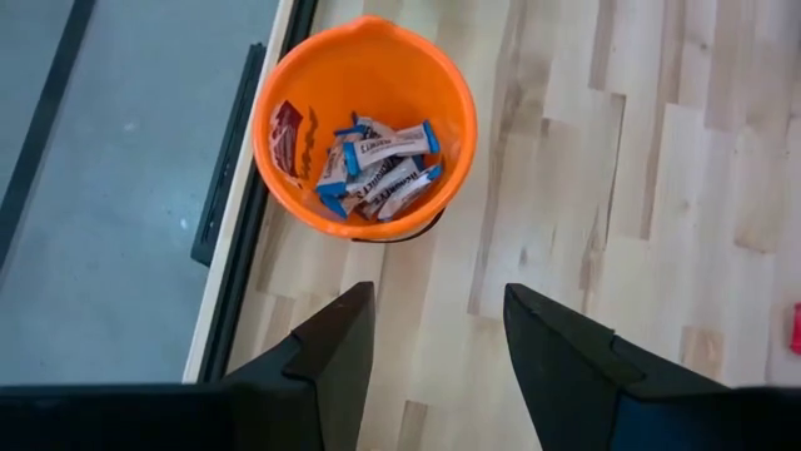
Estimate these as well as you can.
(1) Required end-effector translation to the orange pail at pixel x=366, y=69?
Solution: left by 4.5 cm, then up by 6.6 cm, then forward by 28.5 cm
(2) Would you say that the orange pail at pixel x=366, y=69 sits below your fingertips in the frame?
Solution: no
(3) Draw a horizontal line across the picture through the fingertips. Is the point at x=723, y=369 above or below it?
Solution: below
